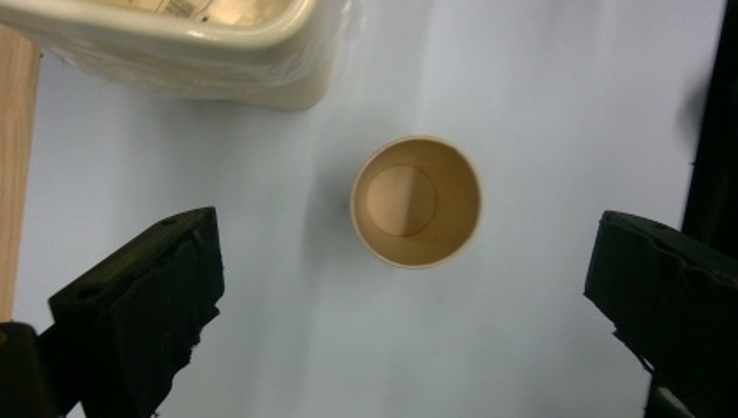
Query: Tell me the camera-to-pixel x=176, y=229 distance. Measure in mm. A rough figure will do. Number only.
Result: 77
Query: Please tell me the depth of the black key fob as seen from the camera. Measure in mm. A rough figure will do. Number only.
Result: No black key fob in this image.
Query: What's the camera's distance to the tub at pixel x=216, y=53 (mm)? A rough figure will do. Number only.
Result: 144
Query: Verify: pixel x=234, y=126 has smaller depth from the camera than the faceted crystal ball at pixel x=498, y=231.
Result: Not visible.
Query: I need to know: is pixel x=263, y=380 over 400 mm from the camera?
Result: No.
